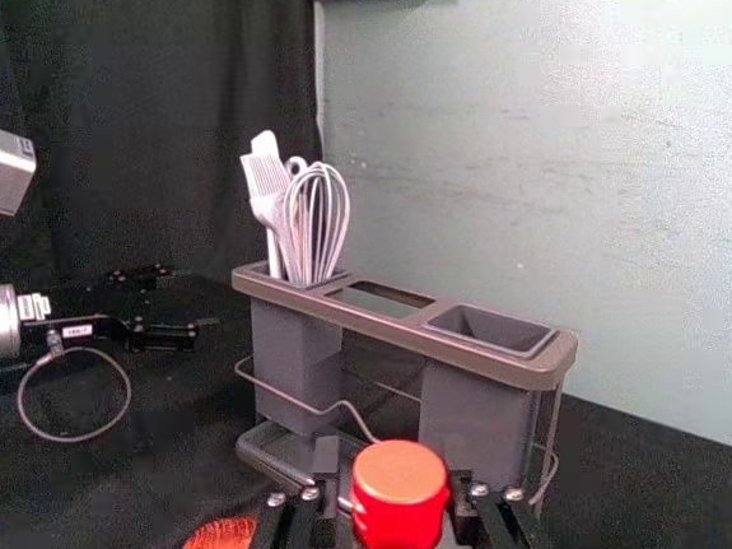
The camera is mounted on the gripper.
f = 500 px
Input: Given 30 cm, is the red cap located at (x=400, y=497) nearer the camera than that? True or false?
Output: True.
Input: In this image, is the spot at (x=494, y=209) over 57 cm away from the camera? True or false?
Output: True.
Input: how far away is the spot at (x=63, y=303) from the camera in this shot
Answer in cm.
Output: 40.1 cm.
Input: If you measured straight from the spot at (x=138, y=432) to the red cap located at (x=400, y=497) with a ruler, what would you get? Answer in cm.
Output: 37.9 cm.
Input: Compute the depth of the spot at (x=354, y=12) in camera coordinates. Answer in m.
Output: 0.885 m.
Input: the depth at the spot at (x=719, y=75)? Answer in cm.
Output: 62.4 cm.
